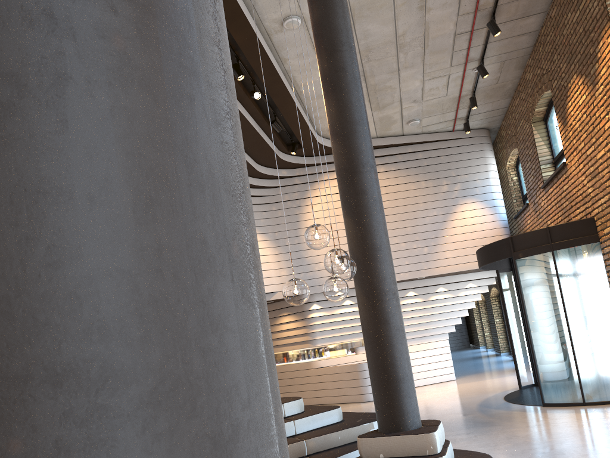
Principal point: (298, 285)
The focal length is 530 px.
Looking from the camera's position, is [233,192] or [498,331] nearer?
[233,192]

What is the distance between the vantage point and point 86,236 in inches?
9.9

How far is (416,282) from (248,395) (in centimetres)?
1330

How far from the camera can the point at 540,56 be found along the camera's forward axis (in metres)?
9.09

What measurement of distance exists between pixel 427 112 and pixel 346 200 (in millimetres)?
7863

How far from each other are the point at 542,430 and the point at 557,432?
21 centimetres

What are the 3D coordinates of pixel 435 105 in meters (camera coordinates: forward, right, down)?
(11.23, 2.91, -3.86)

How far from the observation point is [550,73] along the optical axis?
28.8 feet

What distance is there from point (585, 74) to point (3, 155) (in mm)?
8714

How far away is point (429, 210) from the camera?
12.8m

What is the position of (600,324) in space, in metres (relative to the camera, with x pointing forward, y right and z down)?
(7.83, 4.49, 0.58)

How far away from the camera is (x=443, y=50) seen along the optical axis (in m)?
9.02

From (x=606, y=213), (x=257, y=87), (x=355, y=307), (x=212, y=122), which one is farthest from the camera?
(x=355, y=307)

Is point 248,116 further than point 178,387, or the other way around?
point 248,116

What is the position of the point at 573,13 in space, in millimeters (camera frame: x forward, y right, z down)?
(7362, 3847, -3815)

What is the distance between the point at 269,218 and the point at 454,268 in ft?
15.1

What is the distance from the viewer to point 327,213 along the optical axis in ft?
41.9

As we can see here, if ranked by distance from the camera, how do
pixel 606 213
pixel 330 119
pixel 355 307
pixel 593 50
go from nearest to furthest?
pixel 330 119
pixel 593 50
pixel 606 213
pixel 355 307

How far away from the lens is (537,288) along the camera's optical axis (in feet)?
27.4

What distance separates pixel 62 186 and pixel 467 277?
46.1 ft

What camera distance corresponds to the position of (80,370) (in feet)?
0.78

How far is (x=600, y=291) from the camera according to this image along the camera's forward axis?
7.85 metres

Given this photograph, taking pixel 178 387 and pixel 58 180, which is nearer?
pixel 58 180
